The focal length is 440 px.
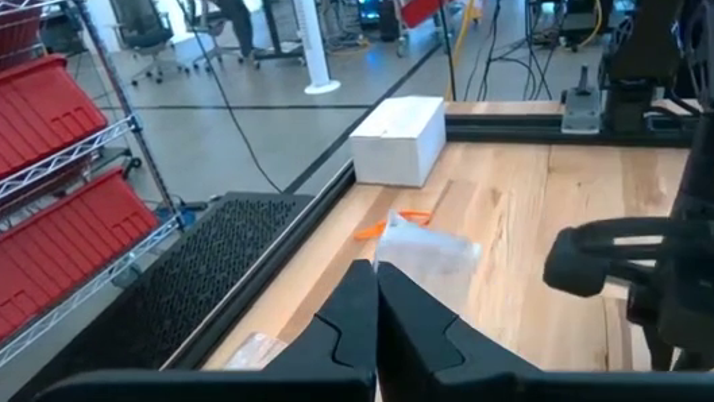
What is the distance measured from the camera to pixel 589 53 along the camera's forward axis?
3.15 m

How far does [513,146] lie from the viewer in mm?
697

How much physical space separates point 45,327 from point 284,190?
1.27 meters

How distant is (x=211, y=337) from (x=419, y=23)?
11.907 feet

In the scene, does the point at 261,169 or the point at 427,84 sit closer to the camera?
the point at 261,169

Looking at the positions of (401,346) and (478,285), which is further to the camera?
(478,285)

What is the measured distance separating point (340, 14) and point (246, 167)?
255.1cm

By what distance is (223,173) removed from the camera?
2.50 meters

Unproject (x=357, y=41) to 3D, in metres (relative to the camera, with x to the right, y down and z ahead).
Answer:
(-0.005, -1.543, 4.243)

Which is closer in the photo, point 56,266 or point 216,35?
point 56,266

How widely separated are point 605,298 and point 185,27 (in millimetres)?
5288

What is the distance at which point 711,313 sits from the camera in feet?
0.77

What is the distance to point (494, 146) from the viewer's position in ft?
2.32

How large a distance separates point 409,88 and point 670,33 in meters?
2.69

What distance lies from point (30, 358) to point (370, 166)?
37.79 inches

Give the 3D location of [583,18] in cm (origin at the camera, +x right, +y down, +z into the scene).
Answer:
(167.7, -135.6, 332.2)

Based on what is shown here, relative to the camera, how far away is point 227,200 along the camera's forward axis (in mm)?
1009

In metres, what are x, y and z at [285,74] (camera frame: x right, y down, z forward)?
(-0.664, -1.164, 4.026)

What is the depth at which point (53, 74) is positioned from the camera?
1059 millimetres

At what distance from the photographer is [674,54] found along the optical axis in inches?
21.54

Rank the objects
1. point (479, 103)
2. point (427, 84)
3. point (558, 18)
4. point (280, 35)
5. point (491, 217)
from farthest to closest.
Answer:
point (280, 35)
point (558, 18)
point (427, 84)
point (479, 103)
point (491, 217)

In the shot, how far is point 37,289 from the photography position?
3.387 feet

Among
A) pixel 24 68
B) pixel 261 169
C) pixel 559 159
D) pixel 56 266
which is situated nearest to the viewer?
pixel 559 159
